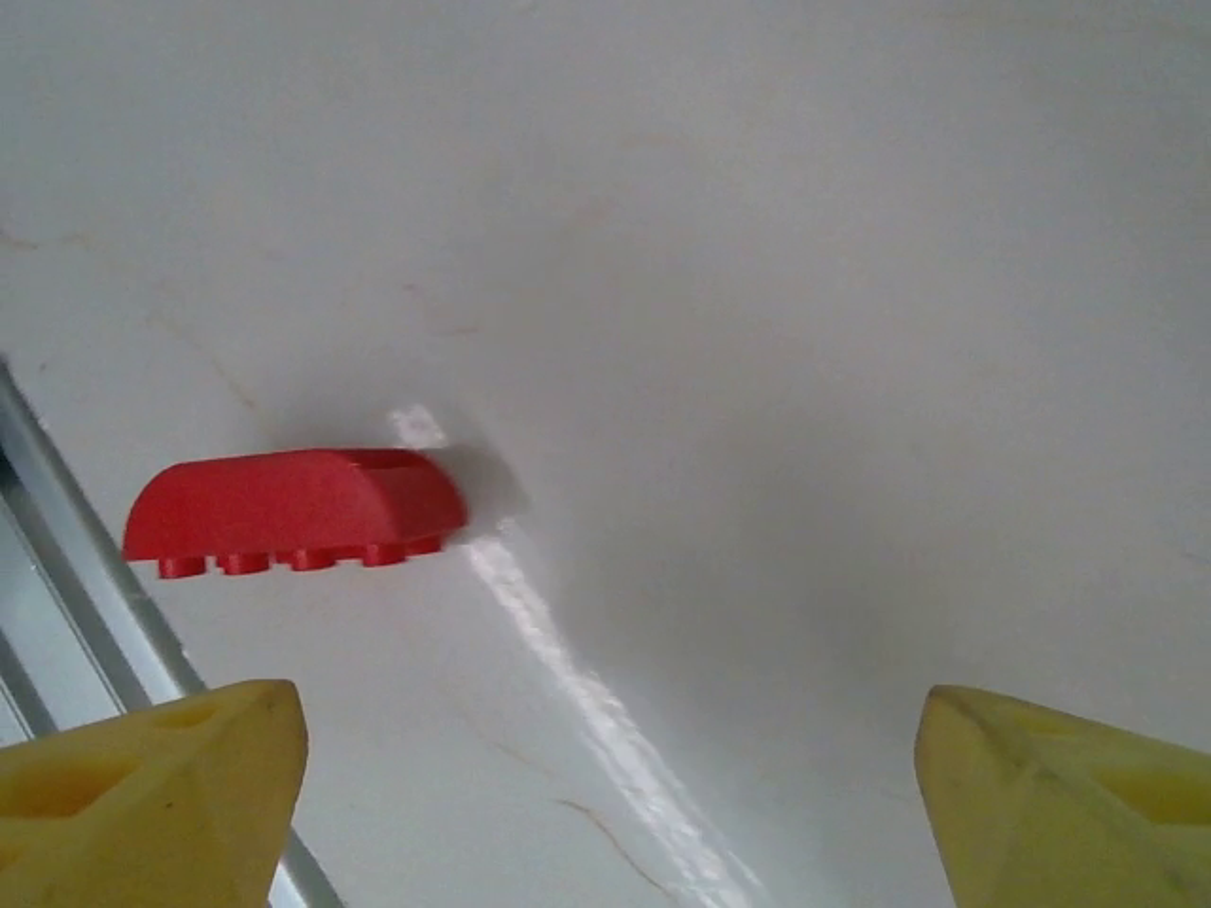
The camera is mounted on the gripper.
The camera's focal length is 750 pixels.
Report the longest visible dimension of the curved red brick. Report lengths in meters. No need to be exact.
approx. 0.07 m
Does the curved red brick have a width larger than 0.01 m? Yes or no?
yes
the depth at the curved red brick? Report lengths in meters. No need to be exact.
approx. 0.14 m
